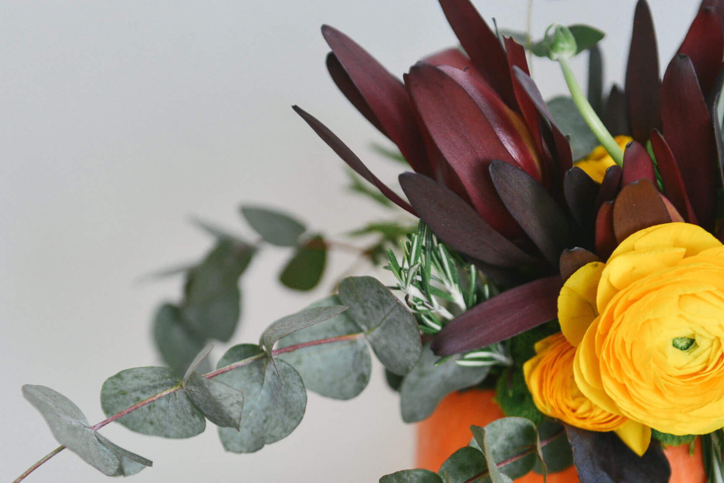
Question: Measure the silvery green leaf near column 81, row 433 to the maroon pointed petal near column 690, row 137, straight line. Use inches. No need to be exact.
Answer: 9 in

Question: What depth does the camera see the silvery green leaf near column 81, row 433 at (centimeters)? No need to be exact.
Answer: 27 cm

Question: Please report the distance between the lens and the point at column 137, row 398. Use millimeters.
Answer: 289 mm

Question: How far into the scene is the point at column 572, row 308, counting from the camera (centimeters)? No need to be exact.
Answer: 30 cm

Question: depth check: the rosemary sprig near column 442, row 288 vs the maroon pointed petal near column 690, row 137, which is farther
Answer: the rosemary sprig

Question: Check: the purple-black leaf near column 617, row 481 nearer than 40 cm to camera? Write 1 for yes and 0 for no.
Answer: 1

